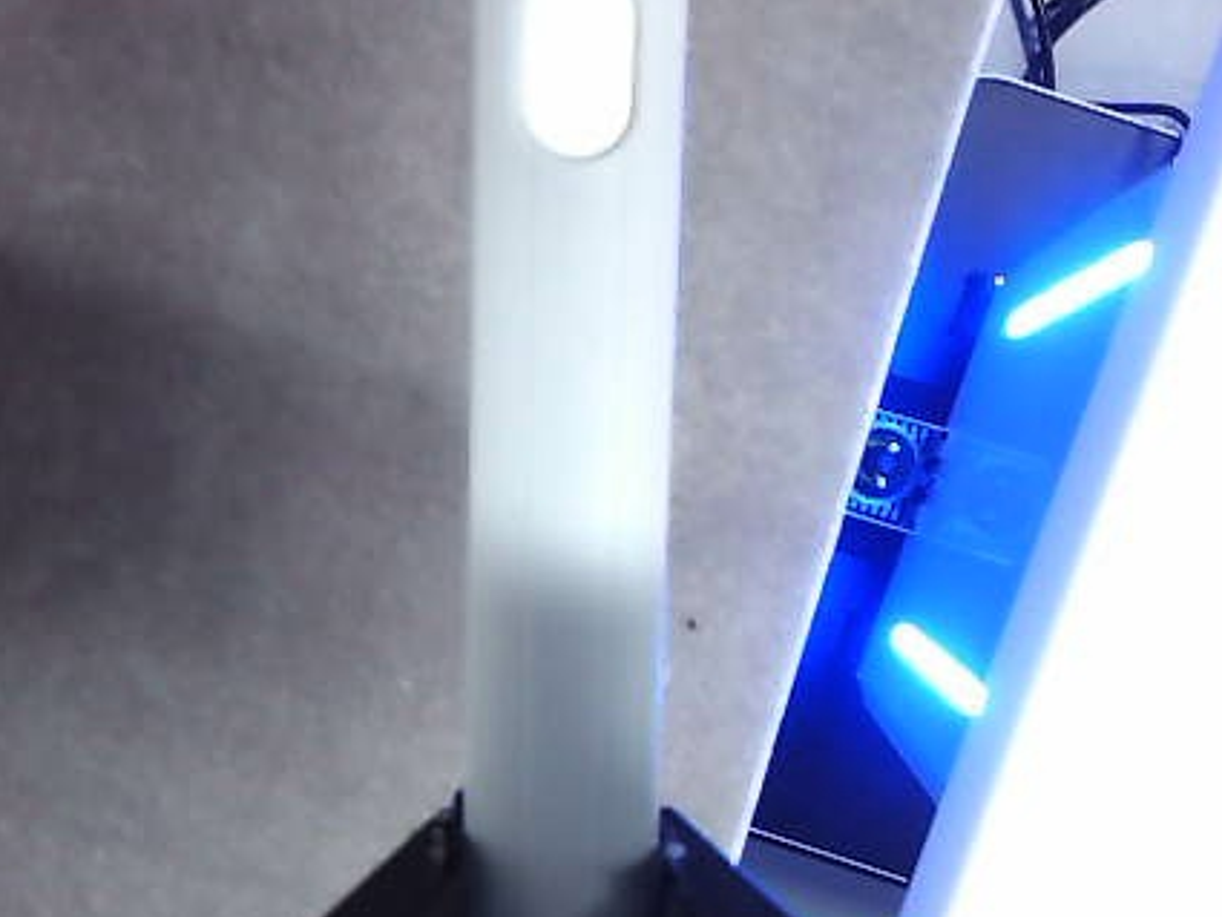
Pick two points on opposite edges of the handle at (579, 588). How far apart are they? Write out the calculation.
Physical size ≈ 1.7 cm
Endpoints: (470, 586), (666, 590)
Apparent size = √((666 - 470)² + (590 - 586)²) = 196 px
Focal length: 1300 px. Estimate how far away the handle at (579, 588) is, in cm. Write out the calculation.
Distance = focal length × physical size / apparent size = 1300 × 1.7 / 196 = 11.3 cm
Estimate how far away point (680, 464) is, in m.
0.236
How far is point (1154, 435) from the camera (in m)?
0.240
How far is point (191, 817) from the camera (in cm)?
24.2
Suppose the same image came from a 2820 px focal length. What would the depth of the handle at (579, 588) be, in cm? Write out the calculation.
Distance = focal length × physical size / apparent size = 2820 × 1.7 / 196 = 24.5 cm
